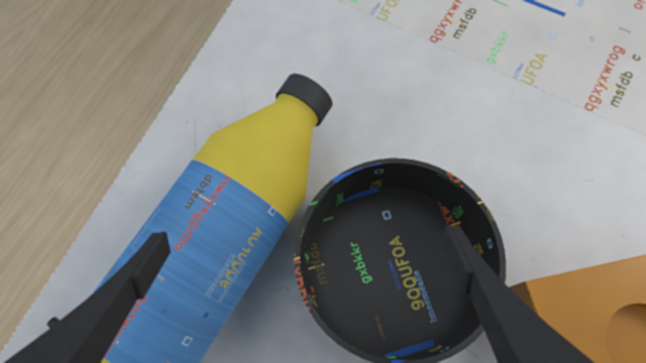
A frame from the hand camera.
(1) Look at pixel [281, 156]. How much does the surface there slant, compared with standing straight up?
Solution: 47 degrees
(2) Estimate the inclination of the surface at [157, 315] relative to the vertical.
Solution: 66 degrees
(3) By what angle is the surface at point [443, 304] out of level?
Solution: 0 degrees
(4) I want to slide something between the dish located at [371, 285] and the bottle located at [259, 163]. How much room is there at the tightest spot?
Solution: 0.7cm
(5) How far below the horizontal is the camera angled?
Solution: 69 degrees
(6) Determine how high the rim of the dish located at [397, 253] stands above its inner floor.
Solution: 3.5cm
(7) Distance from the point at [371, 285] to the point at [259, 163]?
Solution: 9.0cm
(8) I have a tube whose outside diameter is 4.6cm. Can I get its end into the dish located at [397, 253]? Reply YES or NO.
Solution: YES
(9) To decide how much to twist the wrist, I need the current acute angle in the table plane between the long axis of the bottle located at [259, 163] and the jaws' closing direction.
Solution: 58 degrees
